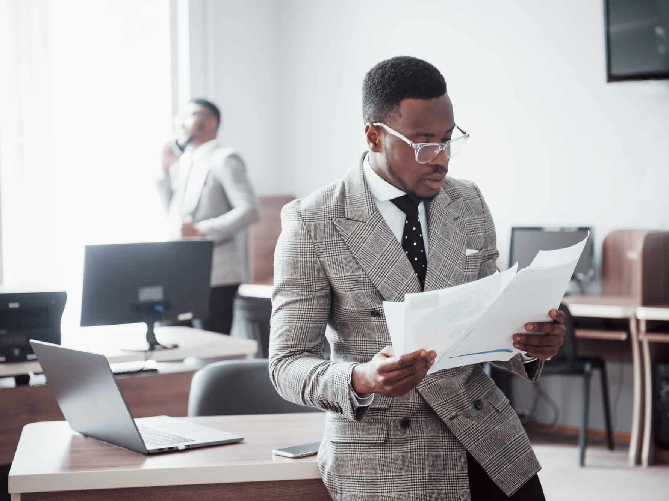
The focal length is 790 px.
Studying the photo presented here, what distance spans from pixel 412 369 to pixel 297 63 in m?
5.07

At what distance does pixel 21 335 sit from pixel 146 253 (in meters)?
0.51

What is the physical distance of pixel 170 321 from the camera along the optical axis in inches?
139

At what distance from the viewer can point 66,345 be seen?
2922mm

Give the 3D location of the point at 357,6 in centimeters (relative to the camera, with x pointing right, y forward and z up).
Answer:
(17, 568, 175)

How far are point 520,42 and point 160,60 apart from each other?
2348mm

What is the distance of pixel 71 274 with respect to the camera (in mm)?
4732

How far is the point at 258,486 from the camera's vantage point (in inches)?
60.6

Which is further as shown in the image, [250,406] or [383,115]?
[250,406]

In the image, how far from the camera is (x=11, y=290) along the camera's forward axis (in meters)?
2.79

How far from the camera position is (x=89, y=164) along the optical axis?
4.79 metres

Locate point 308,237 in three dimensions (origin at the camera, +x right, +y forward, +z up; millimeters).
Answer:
(-51, 1522, 25)

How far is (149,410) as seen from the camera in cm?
288

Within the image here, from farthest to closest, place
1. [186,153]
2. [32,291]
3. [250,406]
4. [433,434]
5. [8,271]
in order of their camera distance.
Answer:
[186,153]
[8,271]
[32,291]
[250,406]
[433,434]

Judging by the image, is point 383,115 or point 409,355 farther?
point 383,115

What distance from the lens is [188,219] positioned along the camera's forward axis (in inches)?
160

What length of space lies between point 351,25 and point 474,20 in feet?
3.25

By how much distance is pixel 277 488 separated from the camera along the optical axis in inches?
60.9

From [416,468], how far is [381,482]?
0.07 m

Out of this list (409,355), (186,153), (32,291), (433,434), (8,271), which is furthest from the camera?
(186,153)

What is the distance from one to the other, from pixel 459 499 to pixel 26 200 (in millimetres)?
3683

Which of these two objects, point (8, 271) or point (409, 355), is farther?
point (8, 271)

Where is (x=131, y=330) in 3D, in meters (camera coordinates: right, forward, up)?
(-0.87, 3.42, -0.35)
